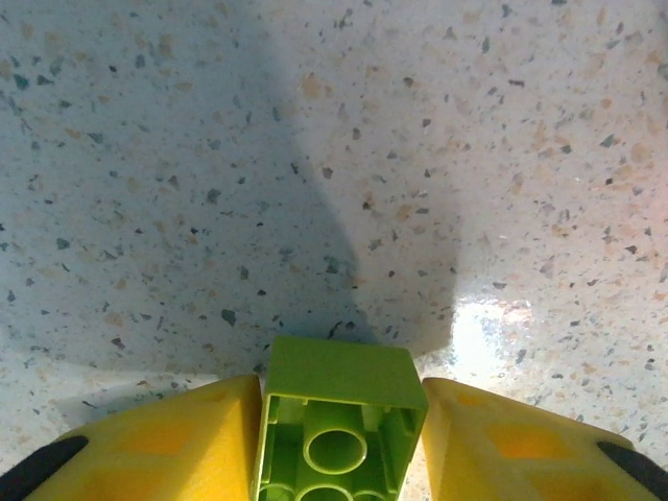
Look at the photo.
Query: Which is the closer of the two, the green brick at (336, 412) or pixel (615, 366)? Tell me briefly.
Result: The green brick at (336, 412) sits closer.
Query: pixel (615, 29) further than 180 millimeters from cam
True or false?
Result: False
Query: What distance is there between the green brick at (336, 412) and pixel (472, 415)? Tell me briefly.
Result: Just about 27 millimeters.
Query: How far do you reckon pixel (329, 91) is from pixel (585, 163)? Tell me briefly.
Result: It comes to 56 millimeters.
